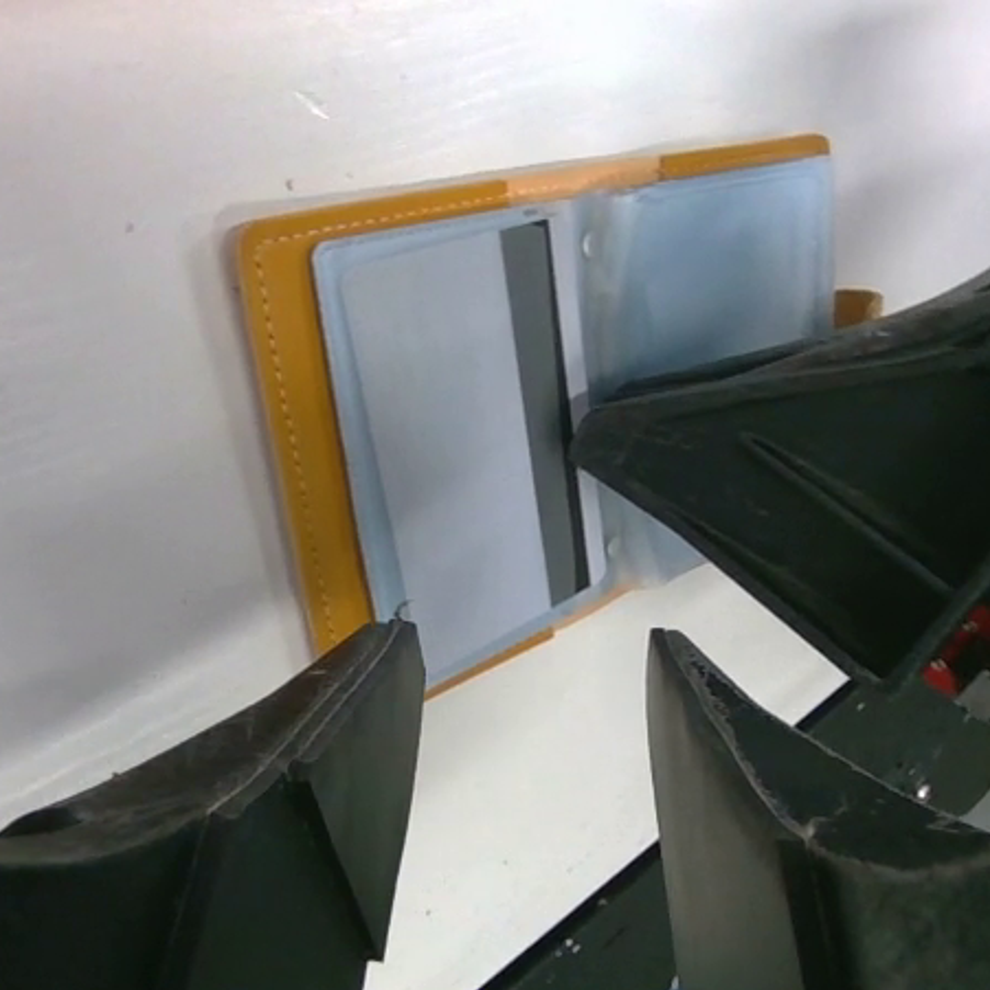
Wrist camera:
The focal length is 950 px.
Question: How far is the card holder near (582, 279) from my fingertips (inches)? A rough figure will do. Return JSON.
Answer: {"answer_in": 4}

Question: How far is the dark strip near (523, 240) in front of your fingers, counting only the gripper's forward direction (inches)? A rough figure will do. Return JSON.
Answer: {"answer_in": 4}

